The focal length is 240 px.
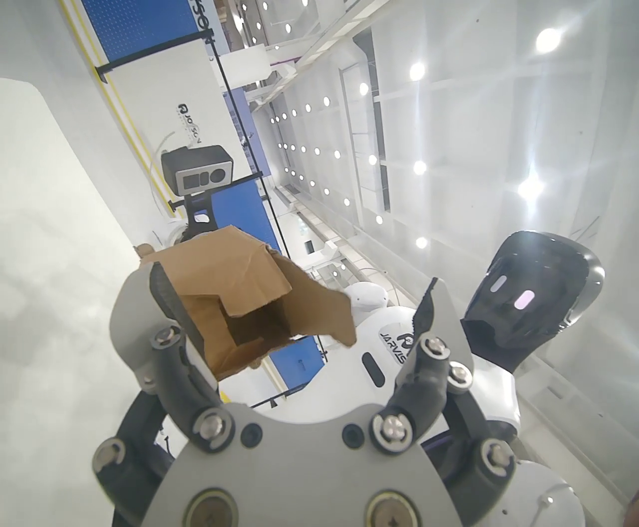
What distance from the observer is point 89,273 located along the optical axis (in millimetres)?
445

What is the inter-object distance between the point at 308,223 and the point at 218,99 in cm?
525.1

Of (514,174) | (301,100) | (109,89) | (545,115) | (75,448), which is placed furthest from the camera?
(301,100)

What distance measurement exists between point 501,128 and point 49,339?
467.0 cm

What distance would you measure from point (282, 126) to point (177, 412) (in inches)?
339.41

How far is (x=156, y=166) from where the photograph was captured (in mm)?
2511

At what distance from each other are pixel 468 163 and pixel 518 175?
0.76 m

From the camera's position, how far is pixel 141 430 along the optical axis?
6.7cm

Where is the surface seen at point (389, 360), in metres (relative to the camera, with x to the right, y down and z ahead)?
(0.142, 0.156, 0.399)

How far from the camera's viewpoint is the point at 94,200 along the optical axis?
20.97 inches

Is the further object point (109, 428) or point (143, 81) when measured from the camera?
point (143, 81)

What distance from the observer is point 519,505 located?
0.24 metres

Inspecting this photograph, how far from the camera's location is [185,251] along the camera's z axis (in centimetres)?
16.2

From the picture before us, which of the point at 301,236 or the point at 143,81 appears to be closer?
the point at 143,81

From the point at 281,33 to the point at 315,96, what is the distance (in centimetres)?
161.9

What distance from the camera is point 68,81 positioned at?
1532 mm

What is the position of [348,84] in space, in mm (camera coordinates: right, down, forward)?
(963, -4050, 5132)

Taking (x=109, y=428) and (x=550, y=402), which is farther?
(x=550, y=402)

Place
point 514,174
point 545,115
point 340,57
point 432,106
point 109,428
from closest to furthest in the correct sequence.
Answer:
point 109,428 < point 545,115 < point 514,174 < point 432,106 < point 340,57

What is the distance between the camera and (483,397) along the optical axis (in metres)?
0.34

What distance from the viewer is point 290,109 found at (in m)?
7.31

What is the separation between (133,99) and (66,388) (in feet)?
9.59

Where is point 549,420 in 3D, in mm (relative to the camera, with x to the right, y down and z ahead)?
(4626, 2895, 4065)
